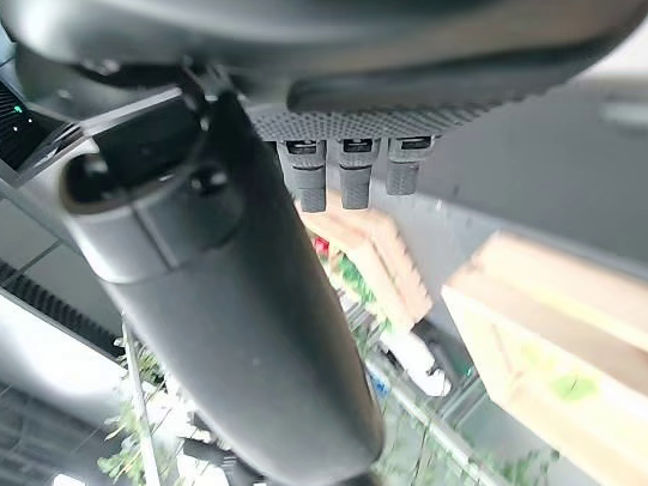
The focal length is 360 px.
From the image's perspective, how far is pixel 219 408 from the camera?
0.072 metres

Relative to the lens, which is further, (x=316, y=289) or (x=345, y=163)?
(x=345, y=163)

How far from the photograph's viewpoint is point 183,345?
0.064m

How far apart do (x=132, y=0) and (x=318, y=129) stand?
0.058m

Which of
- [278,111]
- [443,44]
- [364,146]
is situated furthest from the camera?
[364,146]

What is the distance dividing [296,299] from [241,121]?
0.111 ft

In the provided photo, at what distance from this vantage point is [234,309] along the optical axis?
0.204 feet

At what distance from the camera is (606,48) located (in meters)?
0.051

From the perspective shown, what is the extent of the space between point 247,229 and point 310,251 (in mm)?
20

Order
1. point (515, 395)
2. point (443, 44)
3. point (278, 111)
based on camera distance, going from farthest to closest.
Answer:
point (515, 395)
point (278, 111)
point (443, 44)

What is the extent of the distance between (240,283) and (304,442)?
0.151ft

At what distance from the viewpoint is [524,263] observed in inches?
19.82

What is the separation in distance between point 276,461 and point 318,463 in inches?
0.41

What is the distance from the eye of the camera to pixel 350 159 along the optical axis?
160 mm

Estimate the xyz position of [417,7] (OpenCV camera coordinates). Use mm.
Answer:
(11, -27, 42)

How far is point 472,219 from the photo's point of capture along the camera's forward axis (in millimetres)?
583

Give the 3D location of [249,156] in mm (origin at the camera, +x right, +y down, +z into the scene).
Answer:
(-12, -14, 59)

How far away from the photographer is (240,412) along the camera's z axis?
7.4 centimetres

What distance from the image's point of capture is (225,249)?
5.8 cm

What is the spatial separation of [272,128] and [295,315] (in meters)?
0.046

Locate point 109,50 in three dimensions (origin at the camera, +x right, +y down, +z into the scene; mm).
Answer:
(-27, -24, 44)

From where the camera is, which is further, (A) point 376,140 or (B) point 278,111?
(A) point 376,140

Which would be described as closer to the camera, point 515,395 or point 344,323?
point 344,323
